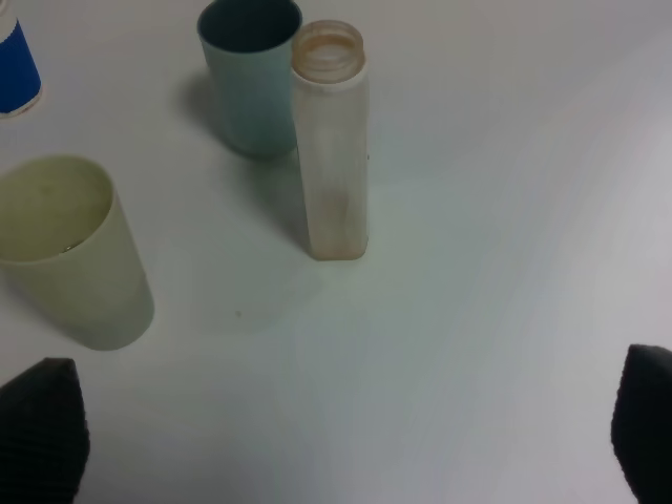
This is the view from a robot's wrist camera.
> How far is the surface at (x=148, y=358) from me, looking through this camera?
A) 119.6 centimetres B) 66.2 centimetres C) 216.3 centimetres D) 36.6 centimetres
D)
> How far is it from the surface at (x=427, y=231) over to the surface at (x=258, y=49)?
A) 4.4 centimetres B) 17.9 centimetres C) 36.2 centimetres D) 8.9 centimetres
B)
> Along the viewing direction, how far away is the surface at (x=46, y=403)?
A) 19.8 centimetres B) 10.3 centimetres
B)
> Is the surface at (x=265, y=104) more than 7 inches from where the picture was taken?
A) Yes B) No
A)
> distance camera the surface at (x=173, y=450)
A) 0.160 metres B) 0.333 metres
B)
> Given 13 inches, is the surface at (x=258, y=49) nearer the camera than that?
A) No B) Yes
A)
